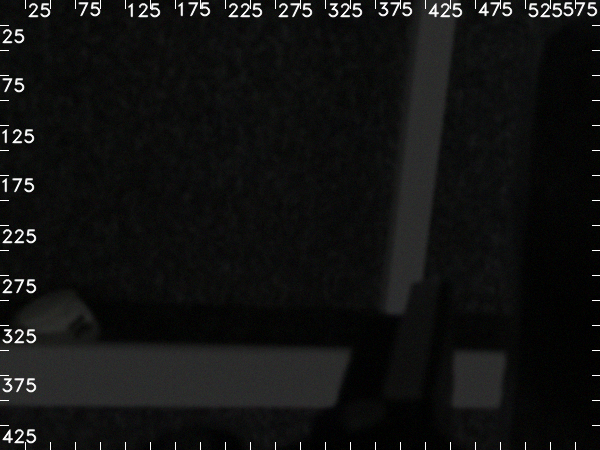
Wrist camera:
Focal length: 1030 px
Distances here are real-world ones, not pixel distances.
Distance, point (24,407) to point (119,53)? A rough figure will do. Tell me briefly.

The distance is about 13 inches.

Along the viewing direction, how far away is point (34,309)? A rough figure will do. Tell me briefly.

Depth: 37 inches.

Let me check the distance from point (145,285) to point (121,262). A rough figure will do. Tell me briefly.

I'd say 1 inch.

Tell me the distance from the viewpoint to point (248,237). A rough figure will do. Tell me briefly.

37 inches or so.

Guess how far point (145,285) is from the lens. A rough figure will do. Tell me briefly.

About 37 inches from the camera.

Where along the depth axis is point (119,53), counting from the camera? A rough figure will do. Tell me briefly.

The camera is 35 inches from point (119,53).

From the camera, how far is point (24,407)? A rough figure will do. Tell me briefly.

39 inches or so.

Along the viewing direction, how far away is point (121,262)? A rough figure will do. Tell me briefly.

Somewhere near 37 inches.

